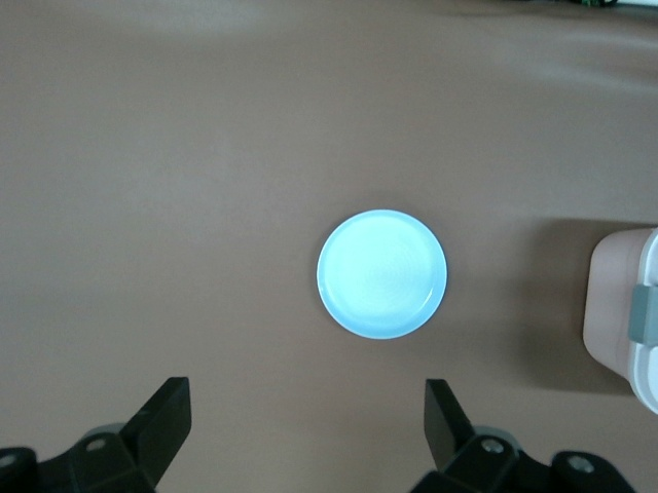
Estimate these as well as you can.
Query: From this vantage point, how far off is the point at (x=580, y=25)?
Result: 56.8 cm
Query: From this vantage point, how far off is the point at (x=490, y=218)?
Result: 58.5 cm
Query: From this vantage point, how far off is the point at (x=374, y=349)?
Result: 59.6 cm
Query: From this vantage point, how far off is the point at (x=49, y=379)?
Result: 60.6 cm
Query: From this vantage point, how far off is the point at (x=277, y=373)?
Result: 60.0 cm
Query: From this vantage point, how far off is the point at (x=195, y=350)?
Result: 60.1 cm
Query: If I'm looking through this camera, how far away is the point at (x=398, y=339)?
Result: 59.6 cm
